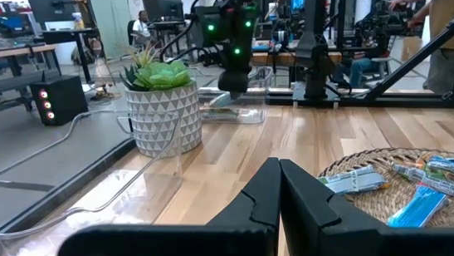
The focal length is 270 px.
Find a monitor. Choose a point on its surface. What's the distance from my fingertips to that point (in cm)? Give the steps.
Where the fingertips would meet: at (283, 173), depth ≈ 11.0 cm
Monitor: at (51, 0), depth ≈ 365.9 cm
Forward = object depth − fingertip depth = 365.9 − 11.0 = 354.9 cm
Right of the fingertips ≈ -286.2 cm
Down from the fingertips ≈ -175.1 cm
Straight-line distance = √(forward² + right² + down²) = √(354.9² + (-286.2)² + (-175.1)²) = 488.4 cm
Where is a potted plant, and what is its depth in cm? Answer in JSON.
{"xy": [161, 87], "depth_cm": 46.2}
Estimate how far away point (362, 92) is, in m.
0.759
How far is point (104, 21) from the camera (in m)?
4.610
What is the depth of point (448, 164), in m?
0.381
